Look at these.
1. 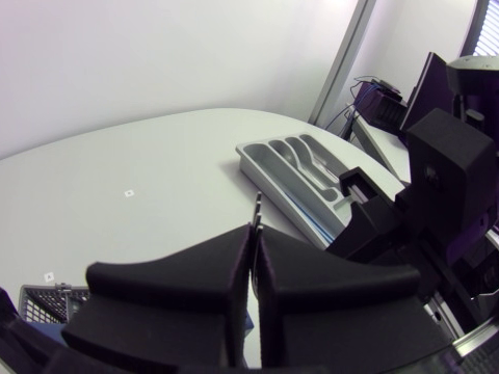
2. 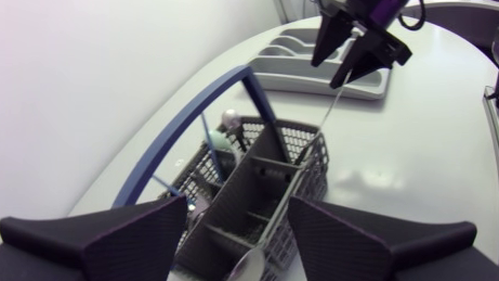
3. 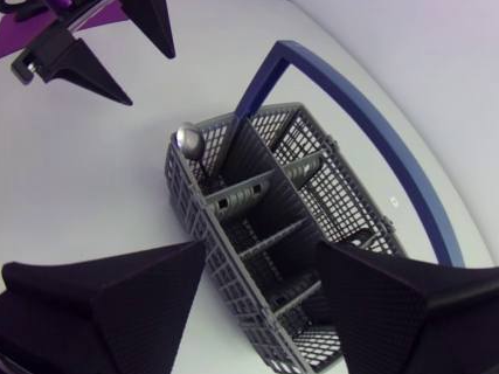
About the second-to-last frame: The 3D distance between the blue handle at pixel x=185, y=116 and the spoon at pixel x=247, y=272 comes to 148mm.
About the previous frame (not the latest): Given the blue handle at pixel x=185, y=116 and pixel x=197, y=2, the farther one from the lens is pixel x=197, y=2.
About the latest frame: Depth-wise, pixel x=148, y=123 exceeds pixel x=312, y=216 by 120mm.
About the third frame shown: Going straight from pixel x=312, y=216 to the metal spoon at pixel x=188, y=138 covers 122mm.
